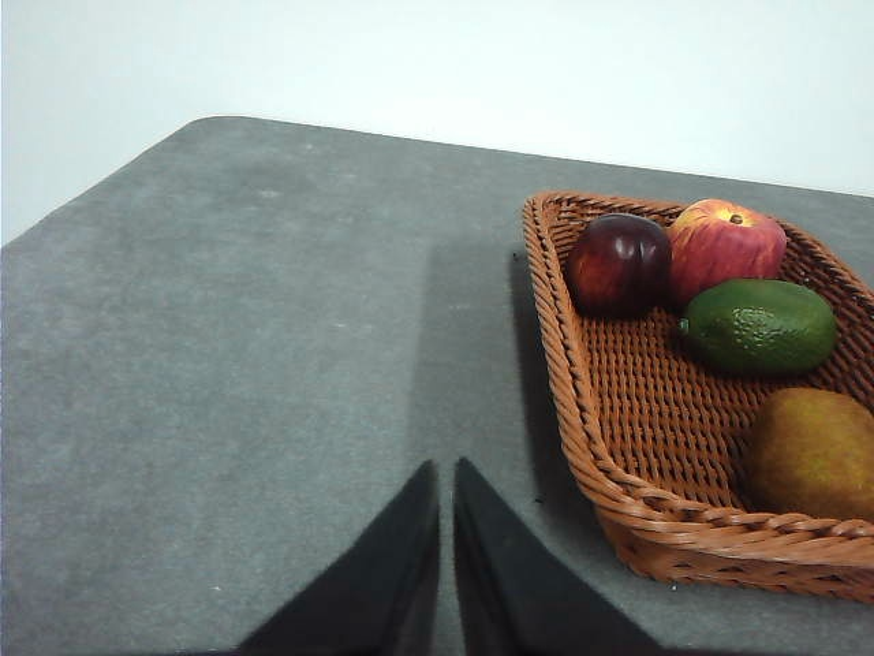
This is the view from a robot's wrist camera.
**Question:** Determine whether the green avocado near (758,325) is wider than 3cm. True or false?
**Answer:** true

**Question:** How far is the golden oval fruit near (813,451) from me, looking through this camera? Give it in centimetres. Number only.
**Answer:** 24.0

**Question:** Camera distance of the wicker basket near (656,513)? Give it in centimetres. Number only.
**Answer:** 19.5

